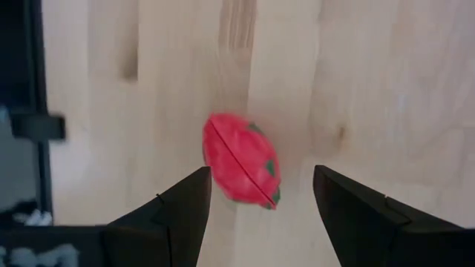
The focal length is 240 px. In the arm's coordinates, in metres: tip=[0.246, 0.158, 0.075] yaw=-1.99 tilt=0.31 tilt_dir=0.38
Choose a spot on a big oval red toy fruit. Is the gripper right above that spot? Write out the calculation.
Big oval red toy fruit: at (241, 160)
Going straight down, the gripper lands at: (271, 152)
Offset right in the image ≈ -0.018 m
Offset up in the image ≈ -0.004 m
Image right, in the arm's axes = (cos(yaw), sin(yaw)) = (cos(-1.99), sin(-1.99)) = (-0.407, -0.913)
Image up, in the arm's axes = (-sin(yaw), cos(yaw)) = (0.913, -0.407)
Move = offset right · image right + offset up · image up = -0.018 · (-0.407, -0.913) + (-0.004) · (0.913, -0.407) = (0.004, 0.018) m
Target = tip + move = (0.246, 0.158) + (0.004, 0.018) = (0.250, 0.176) m
Distance to move = √(0.004² + 0.018²) = 0.018 m
Lined up (within 0.02 m)? 0.018 < 0.02, so yes
